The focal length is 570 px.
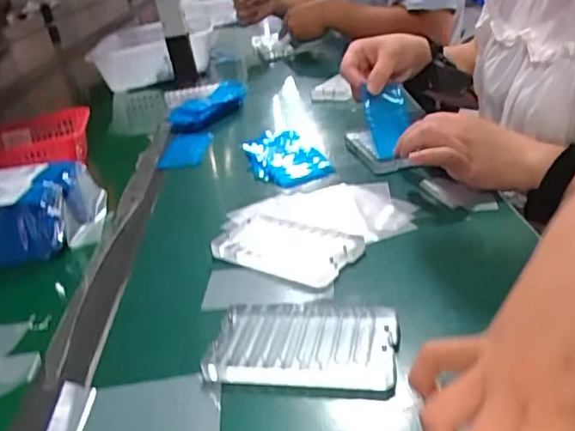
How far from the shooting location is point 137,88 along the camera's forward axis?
1.150m

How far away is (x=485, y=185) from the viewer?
0.542m

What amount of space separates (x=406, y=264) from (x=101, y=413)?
0.845ft

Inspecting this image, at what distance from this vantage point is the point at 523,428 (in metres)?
0.217

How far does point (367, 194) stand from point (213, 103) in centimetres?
39.8

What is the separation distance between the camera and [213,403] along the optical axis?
1.140ft

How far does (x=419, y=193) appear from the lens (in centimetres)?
56.1

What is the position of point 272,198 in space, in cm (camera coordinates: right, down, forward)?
(-1.6, -1.7, 59.7)

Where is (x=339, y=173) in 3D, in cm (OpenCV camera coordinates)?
(5.6, -4.6, 62.8)

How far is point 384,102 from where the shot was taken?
676 millimetres

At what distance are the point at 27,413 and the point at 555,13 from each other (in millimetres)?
591

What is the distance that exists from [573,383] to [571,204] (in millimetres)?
93

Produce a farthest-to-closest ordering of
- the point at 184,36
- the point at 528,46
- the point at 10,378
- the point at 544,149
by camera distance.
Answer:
1. the point at 184,36
2. the point at 528,46
3. the point at 544,149
4. the point at 10,378

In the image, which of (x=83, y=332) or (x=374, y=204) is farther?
(x=374, y=204)

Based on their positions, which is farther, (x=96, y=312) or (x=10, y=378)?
(x=96, y=312)

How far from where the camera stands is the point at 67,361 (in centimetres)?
40.0

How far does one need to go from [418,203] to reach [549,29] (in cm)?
22.7

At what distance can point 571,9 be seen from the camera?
55.5 cm

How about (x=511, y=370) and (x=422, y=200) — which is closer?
(x=511, y=370)

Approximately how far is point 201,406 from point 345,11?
95.4 centimetres

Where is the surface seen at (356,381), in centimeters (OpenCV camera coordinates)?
(4.2, 10.1, 34.4)

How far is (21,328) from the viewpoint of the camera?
0.457 metres

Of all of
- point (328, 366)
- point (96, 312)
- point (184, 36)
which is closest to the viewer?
point (328, 366)
